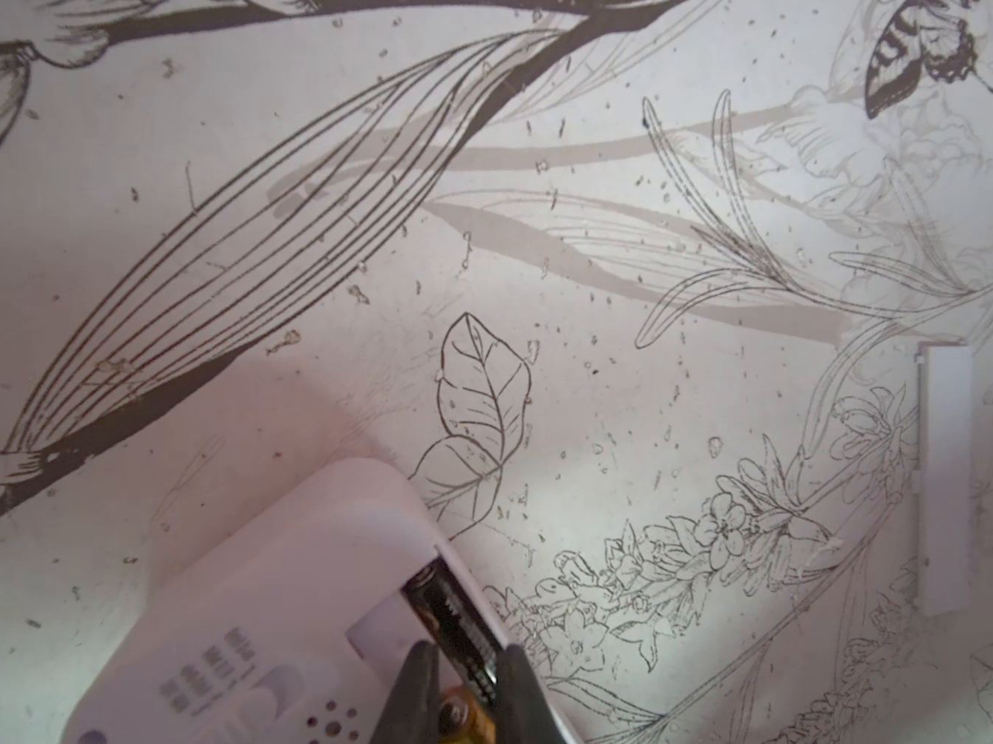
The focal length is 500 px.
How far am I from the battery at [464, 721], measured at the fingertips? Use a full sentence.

From the end effector fingertips to the battery at [464, 721] it is 1.0 centimeters.

